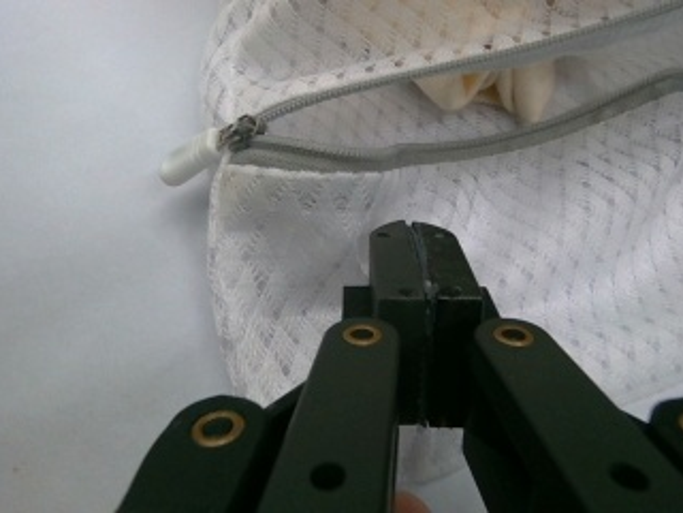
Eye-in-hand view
Question: Tell me the distance between the camera and the grey zipper near (528,137). (Unit: meters)
Answer: The camera is 0.128 metres from the grey zipper near (528,137).

Question: Is the point at (252,370) located more distant from the camera compared to the point at (124,122)?
Answer: no

Question: Work out how far the grey zipper near (528,137) is from the point at (124,122). (Unit: meters)
Answer: I'd say 0.114 metres.

